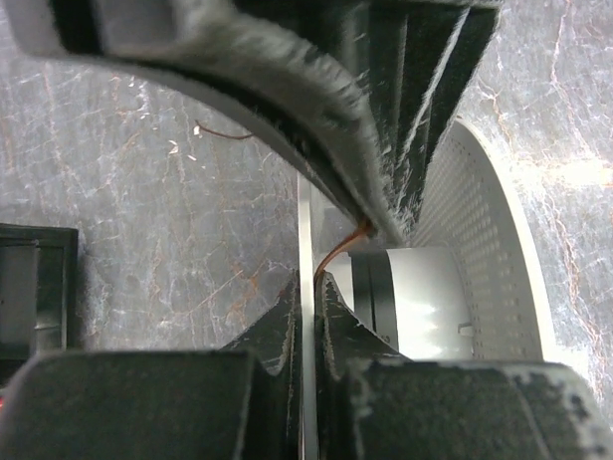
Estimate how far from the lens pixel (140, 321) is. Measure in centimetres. 32.5 cm.
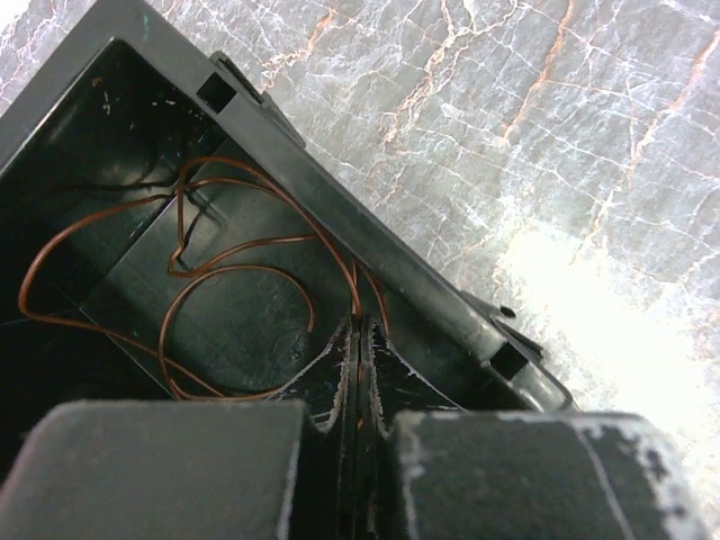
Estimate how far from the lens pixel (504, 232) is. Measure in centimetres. 17.4 cm.
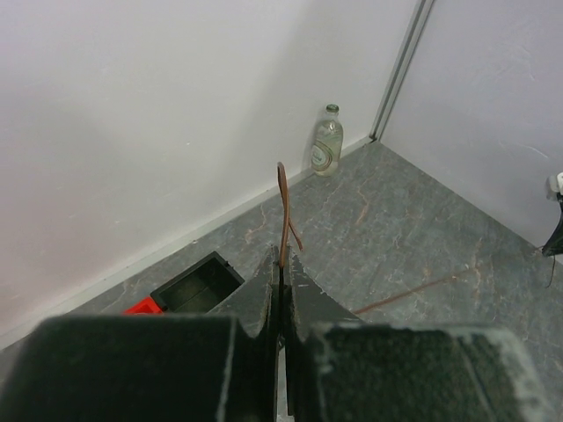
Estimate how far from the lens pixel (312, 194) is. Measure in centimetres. 78.9 cm.
